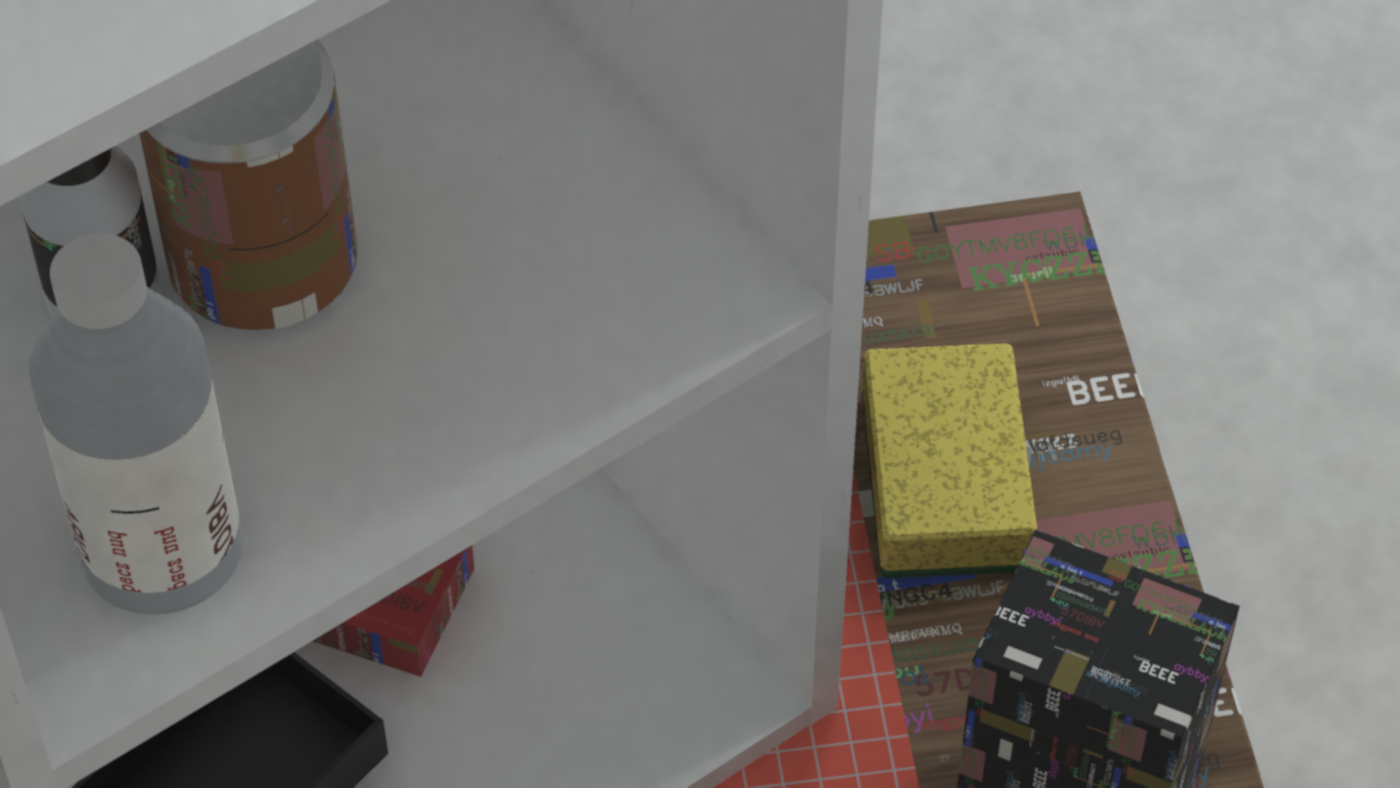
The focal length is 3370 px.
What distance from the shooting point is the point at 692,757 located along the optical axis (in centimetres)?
154.0

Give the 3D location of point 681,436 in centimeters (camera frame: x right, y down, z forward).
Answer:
(-0.8, 1.9, 152.0)

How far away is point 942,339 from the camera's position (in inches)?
66.92

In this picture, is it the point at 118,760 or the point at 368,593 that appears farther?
the point at 118,760

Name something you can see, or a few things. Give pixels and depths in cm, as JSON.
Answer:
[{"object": "sponge", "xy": [947, 460], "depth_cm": 161.2}, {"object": "bottle", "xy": [134, 433], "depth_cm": 113.5}]

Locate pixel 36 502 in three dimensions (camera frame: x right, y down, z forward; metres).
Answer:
(-0.247, 0.040, 1.254)

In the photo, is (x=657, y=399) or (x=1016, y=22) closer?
(x=657, y=399)

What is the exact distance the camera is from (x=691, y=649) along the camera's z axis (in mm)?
1574

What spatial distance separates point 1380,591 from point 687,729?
1245 millimetres

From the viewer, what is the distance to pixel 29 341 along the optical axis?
1.298 metres

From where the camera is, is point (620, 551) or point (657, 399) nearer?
point (657, 399)

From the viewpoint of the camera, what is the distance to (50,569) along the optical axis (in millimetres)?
1237

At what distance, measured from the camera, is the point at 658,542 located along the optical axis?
63.35 inches

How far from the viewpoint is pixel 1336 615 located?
2655 mm

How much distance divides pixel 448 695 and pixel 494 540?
0.288ft

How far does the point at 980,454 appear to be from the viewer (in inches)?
63.56

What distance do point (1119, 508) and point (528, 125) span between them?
0.423m

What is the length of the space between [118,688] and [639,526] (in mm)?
447
